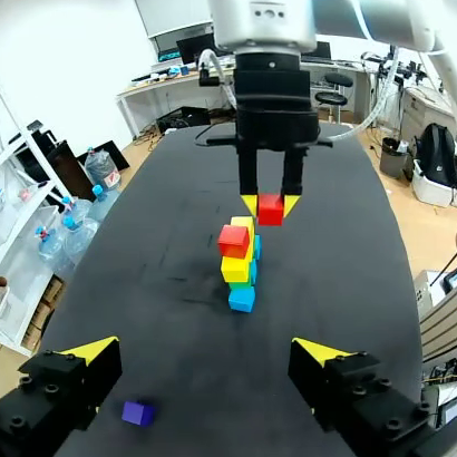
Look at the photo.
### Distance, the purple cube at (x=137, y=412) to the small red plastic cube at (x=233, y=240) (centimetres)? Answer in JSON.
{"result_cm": 26.0}

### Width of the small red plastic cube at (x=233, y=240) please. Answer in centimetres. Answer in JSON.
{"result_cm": 3.6}

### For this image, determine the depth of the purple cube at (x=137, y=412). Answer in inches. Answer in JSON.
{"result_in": 10.0}

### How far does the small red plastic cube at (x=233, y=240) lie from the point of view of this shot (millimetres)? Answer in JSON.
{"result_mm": 274}

